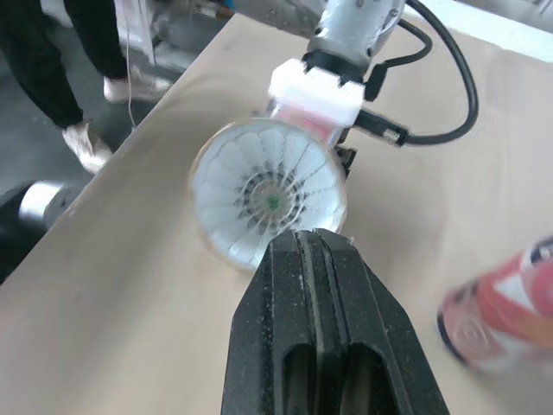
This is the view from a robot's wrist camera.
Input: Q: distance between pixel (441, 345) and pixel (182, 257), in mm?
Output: I get 215 mm.
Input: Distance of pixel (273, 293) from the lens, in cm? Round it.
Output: Approximately 6 cm.
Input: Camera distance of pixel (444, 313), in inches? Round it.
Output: I'd say 10 in.
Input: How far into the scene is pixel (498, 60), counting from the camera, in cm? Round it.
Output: Approximately 49 cm.
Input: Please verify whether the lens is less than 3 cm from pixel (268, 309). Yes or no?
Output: no
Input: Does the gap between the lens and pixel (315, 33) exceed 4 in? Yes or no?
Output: yes
